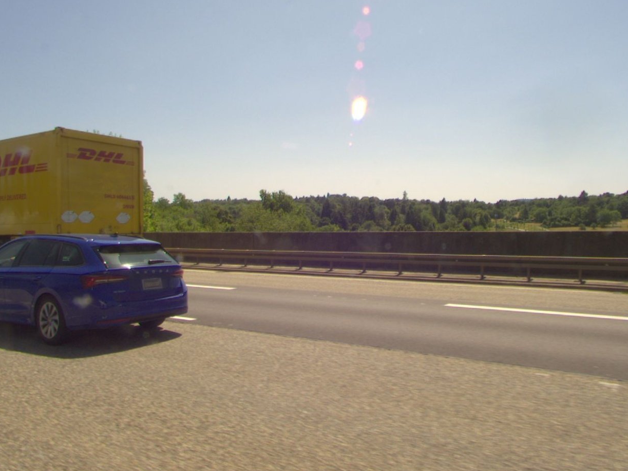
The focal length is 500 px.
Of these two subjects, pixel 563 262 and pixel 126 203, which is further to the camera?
pixel 126 203

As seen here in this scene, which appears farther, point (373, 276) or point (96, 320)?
point (373, 276)

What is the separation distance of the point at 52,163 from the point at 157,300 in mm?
8240

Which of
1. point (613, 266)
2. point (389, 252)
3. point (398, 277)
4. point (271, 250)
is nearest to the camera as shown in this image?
point (613, 266)

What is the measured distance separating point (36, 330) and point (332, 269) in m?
11.0

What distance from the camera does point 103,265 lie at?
6.60 metres

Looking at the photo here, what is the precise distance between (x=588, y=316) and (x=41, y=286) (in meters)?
9.10

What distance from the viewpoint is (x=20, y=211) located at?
13990mm

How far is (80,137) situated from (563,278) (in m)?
13.7

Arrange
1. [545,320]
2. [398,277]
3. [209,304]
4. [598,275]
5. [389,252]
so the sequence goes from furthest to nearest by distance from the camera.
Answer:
[389,252] → [398,277] → [598,275] → [209,304] → [545,320]

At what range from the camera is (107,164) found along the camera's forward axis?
13914 mm

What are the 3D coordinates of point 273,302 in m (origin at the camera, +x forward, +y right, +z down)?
(10.87, -0.84, 1.38)

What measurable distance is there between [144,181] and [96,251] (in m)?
8.69

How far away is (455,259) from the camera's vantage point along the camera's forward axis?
1498 centimetres

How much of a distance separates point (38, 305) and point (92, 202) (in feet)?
23.1

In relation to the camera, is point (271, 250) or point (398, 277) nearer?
point (398, 277)

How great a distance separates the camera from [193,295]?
733 centimetres

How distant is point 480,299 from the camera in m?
11.3

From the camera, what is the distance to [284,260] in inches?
791

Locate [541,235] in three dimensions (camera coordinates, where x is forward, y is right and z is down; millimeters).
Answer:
(14663, 6753, -3)

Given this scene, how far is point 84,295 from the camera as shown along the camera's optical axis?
21.4 feet

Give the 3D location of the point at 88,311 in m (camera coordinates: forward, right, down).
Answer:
(6.48, -2.82, 0.91)

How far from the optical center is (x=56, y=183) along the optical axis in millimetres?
13022
